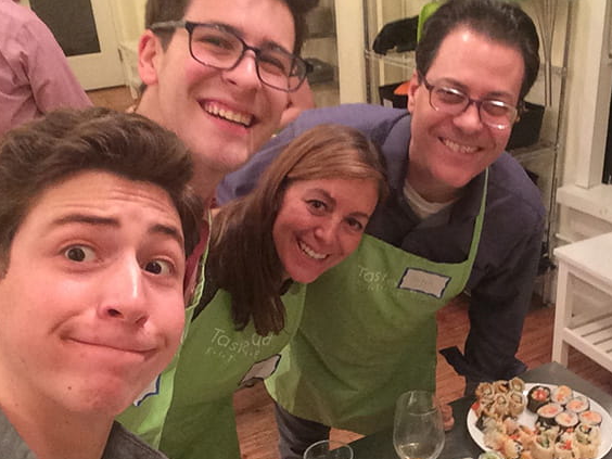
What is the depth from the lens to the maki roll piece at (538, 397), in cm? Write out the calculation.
Edge pixels: (536, 385), (536, 413)
Actual size across the line of sight ≈ 5.8 cm
Size in pixels = 413 - 385 = 28 px
Focal length ≈ 710 px
Distance from the camera = focal length * actual size / size in pixels = 710 * 5.8 / 28 = 147.1 cm
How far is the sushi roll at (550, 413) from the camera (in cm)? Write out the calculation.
Edge pixels: (537, 411), (563, 411)
Actual size across the line of sight ≈ 5.3 cm
Size in pixels = 563 - 537 = 26 px
Distance from the camera = focal length * actual size / size in pixels = 710 * 5.3 / 26 = 144.7 cm
